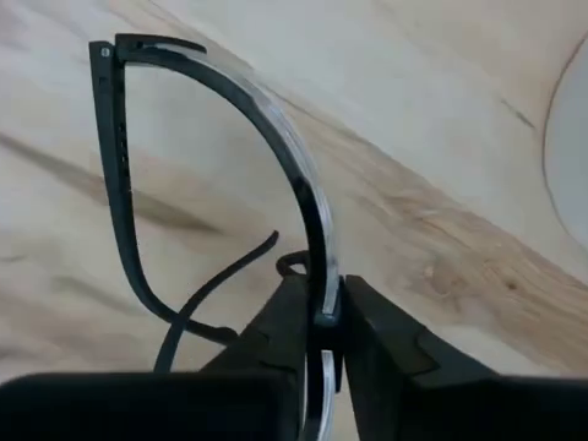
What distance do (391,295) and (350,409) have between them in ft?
0.176

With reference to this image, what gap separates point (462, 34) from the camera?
141 millimetres

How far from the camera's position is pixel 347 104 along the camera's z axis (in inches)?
5.66

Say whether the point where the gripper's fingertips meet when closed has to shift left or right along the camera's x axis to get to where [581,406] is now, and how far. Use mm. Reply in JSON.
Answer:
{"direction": "right", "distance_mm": 17}

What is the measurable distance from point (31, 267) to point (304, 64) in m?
0.128

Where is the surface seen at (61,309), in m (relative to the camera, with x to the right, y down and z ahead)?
(-0.091, 0.035, 0.153)

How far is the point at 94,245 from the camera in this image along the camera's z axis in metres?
0.149

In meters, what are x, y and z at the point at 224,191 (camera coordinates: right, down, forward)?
(-0.026, -0.011, 0.148)

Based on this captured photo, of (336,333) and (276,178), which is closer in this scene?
(336,333)

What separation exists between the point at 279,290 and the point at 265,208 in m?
0.061

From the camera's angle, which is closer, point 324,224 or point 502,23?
point 324,224

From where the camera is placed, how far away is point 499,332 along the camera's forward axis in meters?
0.165

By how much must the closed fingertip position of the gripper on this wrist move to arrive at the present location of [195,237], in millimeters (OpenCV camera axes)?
(-46, -13, 41)

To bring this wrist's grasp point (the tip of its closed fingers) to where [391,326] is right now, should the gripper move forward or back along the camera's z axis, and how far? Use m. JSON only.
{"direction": "back", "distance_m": 0.035}

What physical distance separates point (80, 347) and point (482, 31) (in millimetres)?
194

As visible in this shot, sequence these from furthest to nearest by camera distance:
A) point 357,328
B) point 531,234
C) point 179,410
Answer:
point 531,234
point 357,328
point 179,410

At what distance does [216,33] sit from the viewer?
5.38 inches

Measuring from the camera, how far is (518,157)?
151 mm

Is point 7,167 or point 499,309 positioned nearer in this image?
point 7,167

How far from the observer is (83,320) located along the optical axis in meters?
0.154

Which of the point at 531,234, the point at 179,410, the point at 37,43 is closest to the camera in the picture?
the point at 179,410

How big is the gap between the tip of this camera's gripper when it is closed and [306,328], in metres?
0.031

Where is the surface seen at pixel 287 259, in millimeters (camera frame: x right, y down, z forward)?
(-3, 15, 154)

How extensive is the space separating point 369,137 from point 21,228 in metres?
0.135

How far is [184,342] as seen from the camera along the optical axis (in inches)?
6.25

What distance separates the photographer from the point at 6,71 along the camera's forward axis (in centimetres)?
13.5
